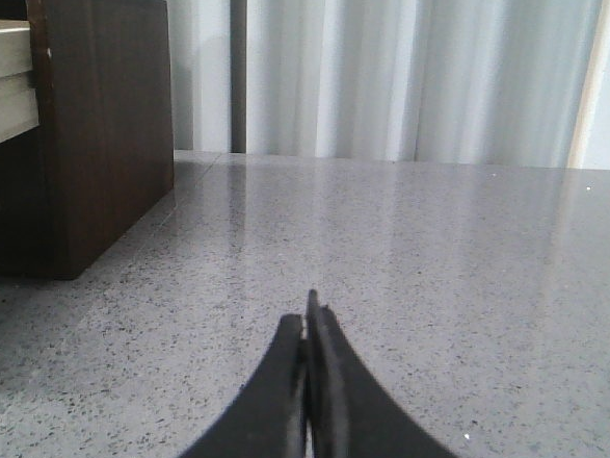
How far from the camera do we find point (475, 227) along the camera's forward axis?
0.53 meters

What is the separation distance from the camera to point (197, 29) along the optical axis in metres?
0.74

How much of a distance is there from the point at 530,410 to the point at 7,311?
1.041 ft

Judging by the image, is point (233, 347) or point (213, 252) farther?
point (213, 252)

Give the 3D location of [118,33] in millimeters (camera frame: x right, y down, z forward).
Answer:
(-153, -161, 418)

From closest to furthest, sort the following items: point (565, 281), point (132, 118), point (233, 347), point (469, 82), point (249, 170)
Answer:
point (233, 347) < point (565, 281) < point (132, 118) < point (249, 170) < point (469, 82)

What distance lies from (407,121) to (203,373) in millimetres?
585

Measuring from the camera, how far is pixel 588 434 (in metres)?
0.26

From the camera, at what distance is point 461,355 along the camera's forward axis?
12.35 inches

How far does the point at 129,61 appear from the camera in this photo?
442 mm

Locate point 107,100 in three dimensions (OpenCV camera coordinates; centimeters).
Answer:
(-15.7, -10.2, 40.6)

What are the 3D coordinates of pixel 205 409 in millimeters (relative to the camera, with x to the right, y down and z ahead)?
(-50, 90, 259)

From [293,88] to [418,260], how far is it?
42.1 centimetres

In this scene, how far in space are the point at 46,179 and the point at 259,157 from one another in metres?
0.46

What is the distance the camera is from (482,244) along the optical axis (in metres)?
0.49

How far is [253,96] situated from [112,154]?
1.268 feet

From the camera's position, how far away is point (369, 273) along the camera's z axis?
1.363 ft

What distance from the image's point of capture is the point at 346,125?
78.5cm

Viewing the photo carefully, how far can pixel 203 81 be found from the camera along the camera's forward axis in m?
0.77

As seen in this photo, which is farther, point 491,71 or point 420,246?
point 491,71

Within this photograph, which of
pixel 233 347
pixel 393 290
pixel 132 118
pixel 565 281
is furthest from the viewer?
pixel 132 118

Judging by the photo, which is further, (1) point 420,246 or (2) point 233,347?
(1) point 420,246

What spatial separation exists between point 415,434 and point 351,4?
73.5 centimetres
